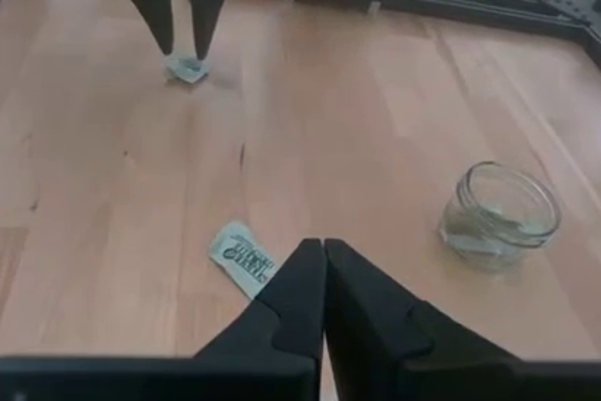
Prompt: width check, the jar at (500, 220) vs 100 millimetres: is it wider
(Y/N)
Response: N

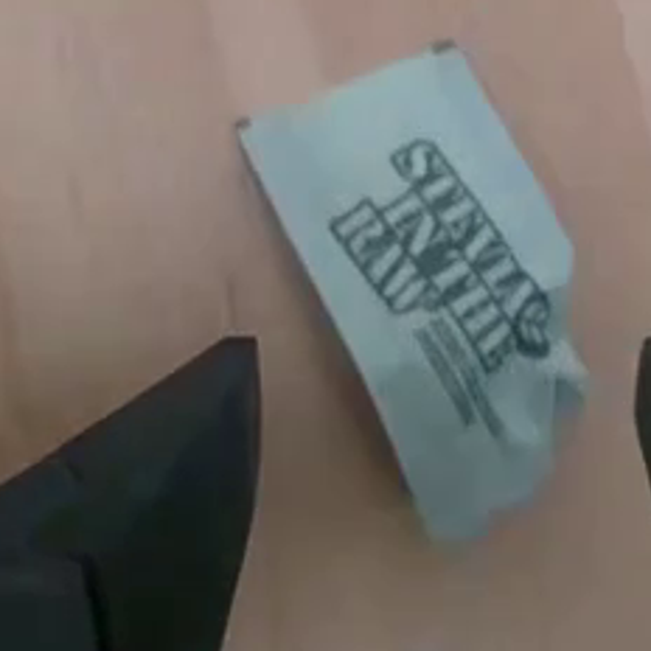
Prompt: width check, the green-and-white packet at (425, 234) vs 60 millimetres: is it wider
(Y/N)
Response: N

